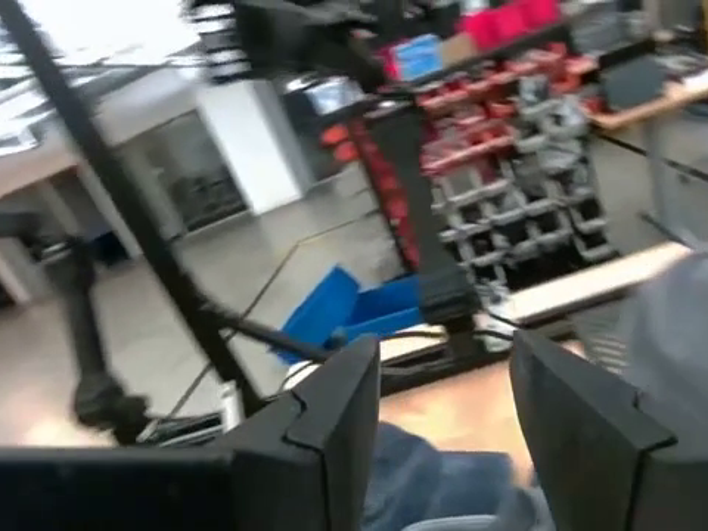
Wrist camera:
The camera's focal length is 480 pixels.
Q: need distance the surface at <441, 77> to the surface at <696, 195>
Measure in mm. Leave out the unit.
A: 1777
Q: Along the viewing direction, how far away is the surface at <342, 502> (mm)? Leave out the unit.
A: 68
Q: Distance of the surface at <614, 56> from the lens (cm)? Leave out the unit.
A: 198.4
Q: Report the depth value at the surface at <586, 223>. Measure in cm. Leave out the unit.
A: 217.1
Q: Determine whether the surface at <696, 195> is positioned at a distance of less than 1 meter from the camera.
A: no
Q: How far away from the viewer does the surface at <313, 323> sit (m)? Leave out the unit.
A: 2.566
